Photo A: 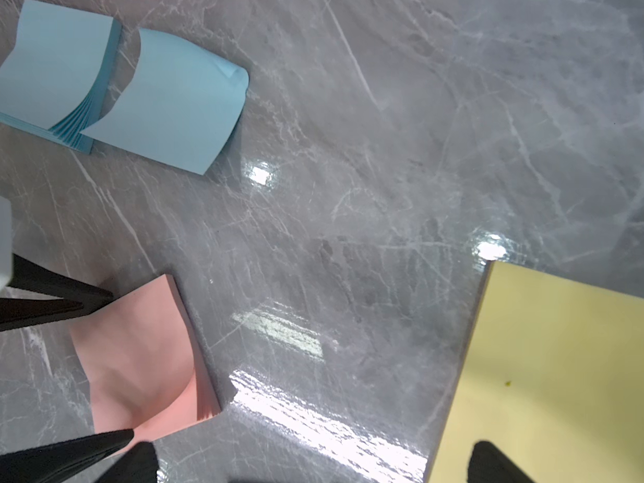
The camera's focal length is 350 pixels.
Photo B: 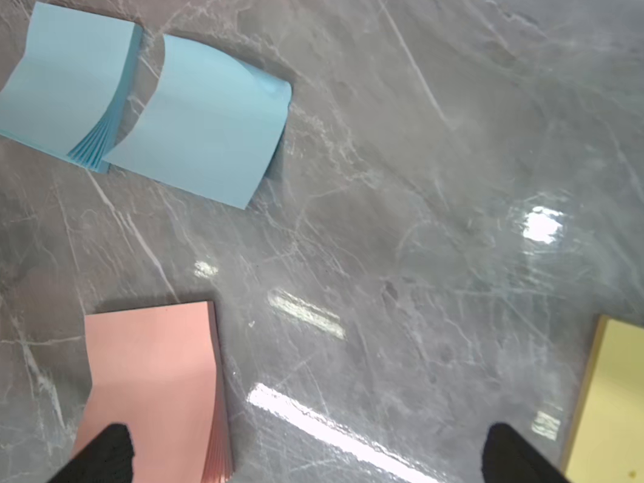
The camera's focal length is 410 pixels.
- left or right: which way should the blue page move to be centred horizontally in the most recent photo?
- right
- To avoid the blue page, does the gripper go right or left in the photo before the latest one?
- right
